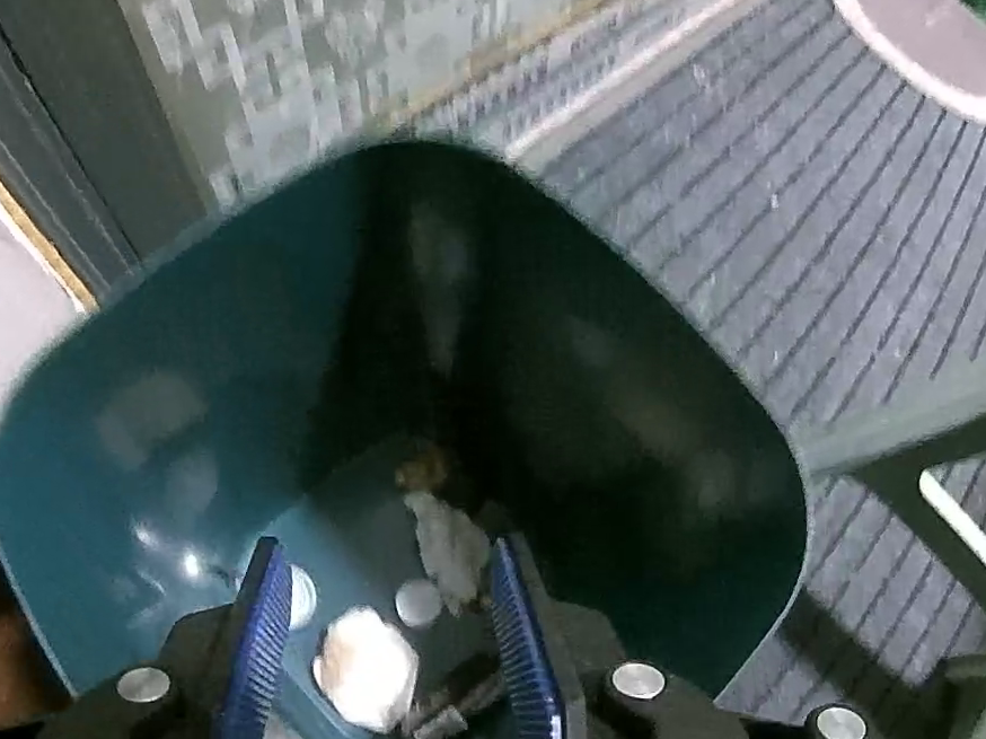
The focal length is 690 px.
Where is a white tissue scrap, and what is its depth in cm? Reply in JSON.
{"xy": [450, 545], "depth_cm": 44.5}
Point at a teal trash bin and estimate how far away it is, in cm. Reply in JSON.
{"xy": [406, 300], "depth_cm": 32.8}
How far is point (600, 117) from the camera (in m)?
0.593
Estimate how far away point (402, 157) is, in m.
0.251
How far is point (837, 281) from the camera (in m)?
0.531
